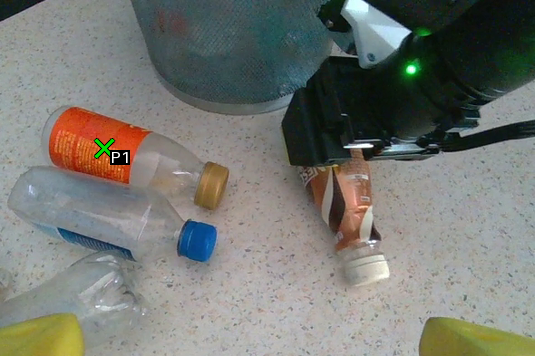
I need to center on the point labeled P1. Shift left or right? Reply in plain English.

Should be left.

